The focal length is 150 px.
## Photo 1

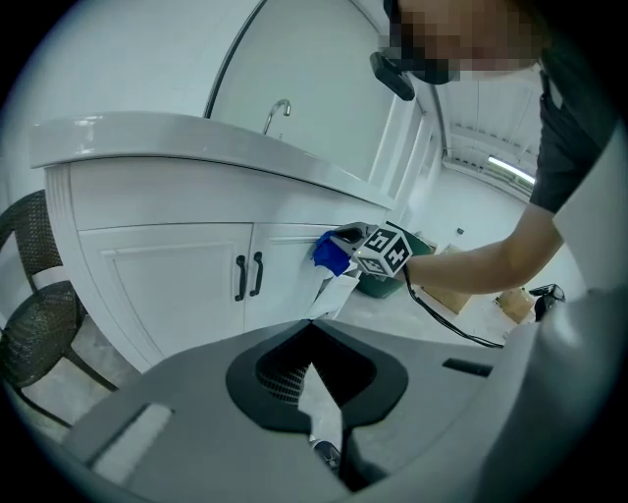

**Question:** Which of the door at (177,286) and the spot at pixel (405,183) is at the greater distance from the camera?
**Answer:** The spot at pixel (405,183)

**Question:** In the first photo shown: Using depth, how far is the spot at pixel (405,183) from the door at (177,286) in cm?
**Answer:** 273.1 centimetres

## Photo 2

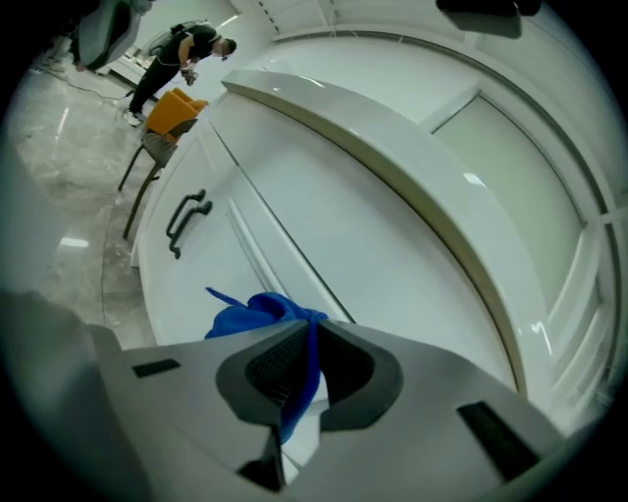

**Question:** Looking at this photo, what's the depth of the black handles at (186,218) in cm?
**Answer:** 16.9 centimetres

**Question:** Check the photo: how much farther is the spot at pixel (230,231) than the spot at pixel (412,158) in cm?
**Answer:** 7.7 centimetres

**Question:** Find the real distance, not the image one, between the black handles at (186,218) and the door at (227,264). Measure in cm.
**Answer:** 9.8 centimetres

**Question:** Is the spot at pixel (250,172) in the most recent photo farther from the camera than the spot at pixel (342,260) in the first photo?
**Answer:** Nope

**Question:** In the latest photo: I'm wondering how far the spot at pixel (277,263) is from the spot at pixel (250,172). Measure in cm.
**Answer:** 12.1 centimetres

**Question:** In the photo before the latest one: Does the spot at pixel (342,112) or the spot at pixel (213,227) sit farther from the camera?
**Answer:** The spot at pixel (342,112)

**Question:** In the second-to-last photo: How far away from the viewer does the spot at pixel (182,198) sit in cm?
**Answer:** 16.6 centimetres

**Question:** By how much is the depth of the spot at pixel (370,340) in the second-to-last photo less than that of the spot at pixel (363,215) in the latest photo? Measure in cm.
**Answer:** 4.2 centimetres

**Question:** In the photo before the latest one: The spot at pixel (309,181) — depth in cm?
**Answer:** 29.0 centimetres

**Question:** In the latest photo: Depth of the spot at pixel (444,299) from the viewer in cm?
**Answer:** 9.1 centimetres

